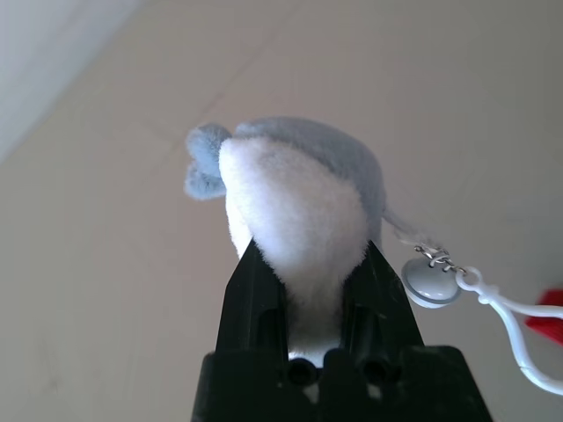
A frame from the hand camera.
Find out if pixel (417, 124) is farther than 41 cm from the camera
No
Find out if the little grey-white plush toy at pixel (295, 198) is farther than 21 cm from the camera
No
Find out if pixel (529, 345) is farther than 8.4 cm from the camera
Yes
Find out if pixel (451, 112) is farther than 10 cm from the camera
Yes
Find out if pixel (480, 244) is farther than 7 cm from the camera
Yes
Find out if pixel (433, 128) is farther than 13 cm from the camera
Yes
